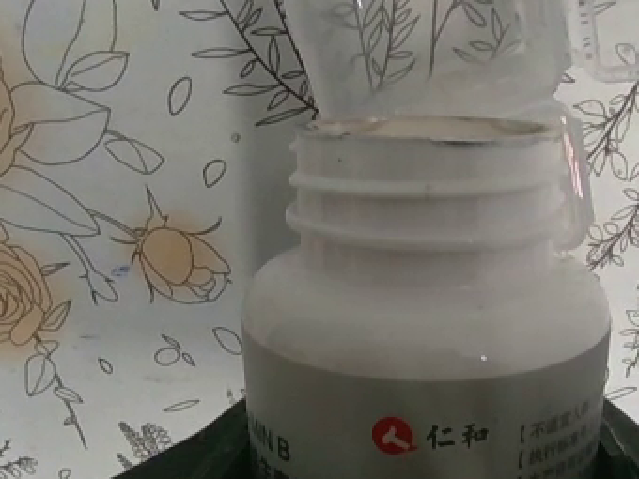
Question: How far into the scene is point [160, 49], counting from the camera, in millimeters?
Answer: About 134 millimeters.

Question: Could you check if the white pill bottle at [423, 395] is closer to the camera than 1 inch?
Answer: No

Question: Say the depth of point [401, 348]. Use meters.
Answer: It's 0.082 meters away.

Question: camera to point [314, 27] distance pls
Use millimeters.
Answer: It's roughly 131 millimeters from the lens.

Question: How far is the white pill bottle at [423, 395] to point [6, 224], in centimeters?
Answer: Straight line: 10.1 centimeters.

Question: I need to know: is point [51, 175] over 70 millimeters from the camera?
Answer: Yes

